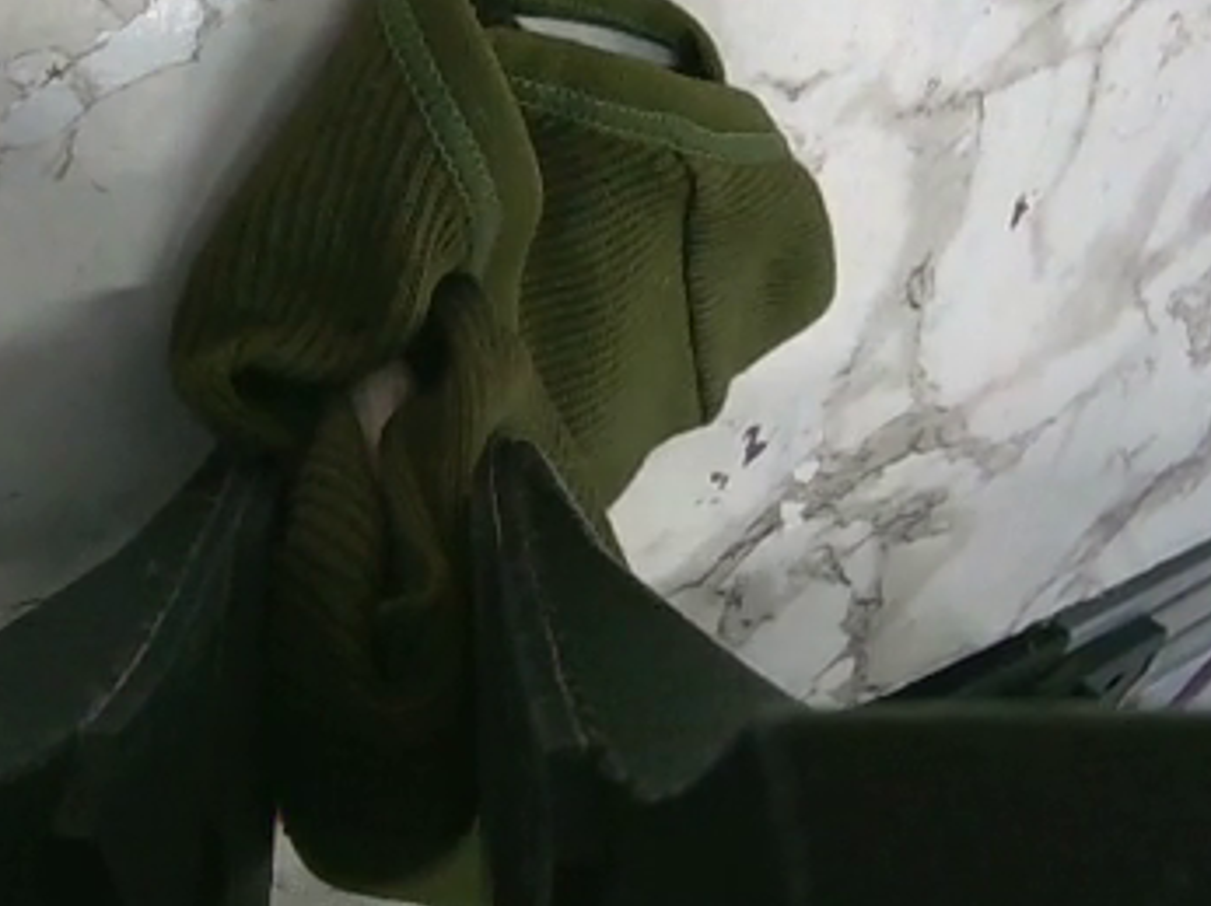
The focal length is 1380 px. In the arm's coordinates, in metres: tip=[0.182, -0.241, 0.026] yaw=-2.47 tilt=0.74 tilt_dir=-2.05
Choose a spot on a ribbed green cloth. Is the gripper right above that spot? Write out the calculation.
Ribbed green cloth: pixel (558, 225)
Spot straight below the gripper: (291, 394)
Offset right in the picture ≈ 0.025 m
Offset up in the picture ≈ 0.021 m
Picture right, in the arm's axes = (cos(yaw), sin(yaw)) = (cos(-2.47), sin(-2.47)) = (-0.783, -0.622)
Picture up, in the arm's axes = (-sin(yaw), cos(yaw)) = (0.622, -0.783)
Move = offset right * picture right + offset up * picture up = 0.025 * (-0.783, -0.622) + 0.021 * (0.622, -0.783) = (-0.007, -0.032) m
Goal = tip + move = (0.182, -0.241) + (-0.007, -0.032) = (0.175, -0.273) m
Length of the move = sqrt((-0.007)^2 + (-0.032)^2) = 0.033 m
Lined up (within 0.02 m)? 0.033 >= 0.02, so no
